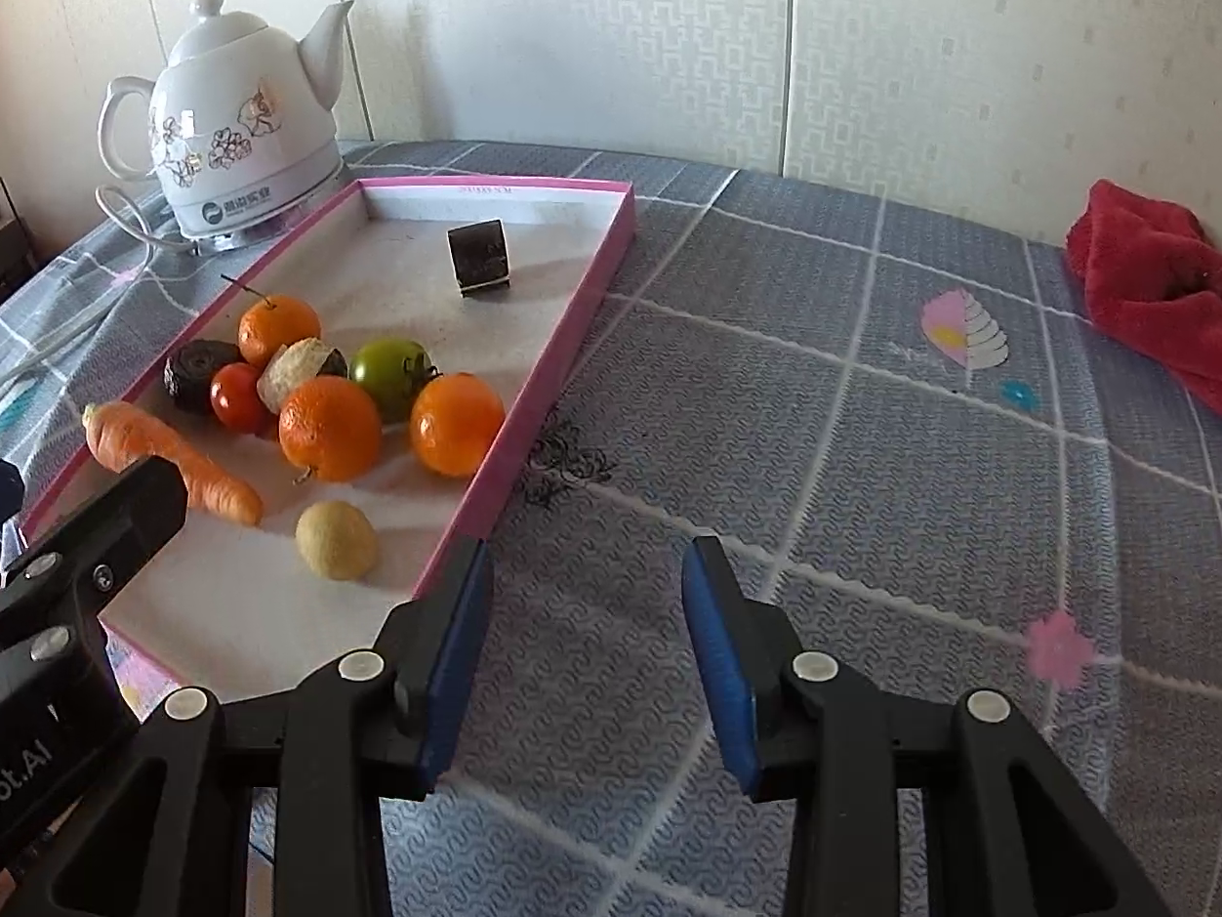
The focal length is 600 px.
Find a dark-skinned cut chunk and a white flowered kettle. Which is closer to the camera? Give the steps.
Dark-skinned cut chunk: at (480, 256), depth ≈ 27.1 cm
White flowered kettle: at (249, 131), depth ≈ 33.6 cm
Depths: 27.1 < 33.6
Answer: dark-skinned cut chunk
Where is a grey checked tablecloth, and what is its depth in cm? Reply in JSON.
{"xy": [893, 443], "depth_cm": 20.6}
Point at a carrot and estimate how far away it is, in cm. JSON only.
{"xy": [206, 481], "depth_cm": 19.0}
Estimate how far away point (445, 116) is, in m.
0.479
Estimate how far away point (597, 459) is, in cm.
21.2
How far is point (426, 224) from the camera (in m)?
0.359
